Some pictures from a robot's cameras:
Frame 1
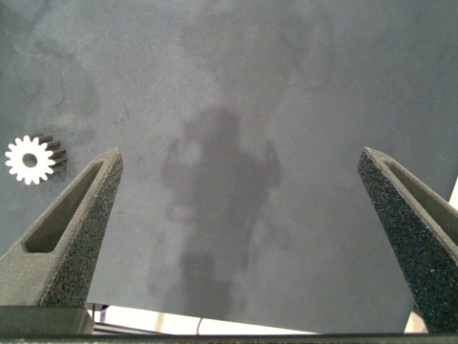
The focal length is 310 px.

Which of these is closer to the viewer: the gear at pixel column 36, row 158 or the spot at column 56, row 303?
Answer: spot at column 56, row 303
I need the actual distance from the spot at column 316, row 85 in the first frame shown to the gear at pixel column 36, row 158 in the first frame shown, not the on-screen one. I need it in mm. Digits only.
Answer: 312
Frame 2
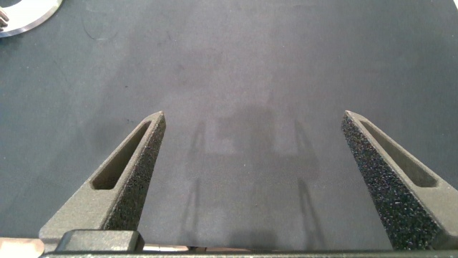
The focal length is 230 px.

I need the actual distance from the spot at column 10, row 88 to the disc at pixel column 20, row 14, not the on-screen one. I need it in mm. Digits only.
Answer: 115
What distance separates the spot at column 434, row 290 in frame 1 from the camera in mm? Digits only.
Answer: 85
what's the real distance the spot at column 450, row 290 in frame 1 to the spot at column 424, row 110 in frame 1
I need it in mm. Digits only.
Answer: 332
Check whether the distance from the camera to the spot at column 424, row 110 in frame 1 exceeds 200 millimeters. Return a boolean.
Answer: True
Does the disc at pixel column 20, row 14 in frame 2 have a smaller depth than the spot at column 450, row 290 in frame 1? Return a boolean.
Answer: False
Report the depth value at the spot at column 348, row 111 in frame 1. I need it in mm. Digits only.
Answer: 348
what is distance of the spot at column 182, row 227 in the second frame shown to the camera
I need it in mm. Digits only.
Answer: 209
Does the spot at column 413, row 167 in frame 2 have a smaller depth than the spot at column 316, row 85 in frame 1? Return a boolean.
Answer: True
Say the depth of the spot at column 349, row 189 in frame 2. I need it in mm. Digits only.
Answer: 218
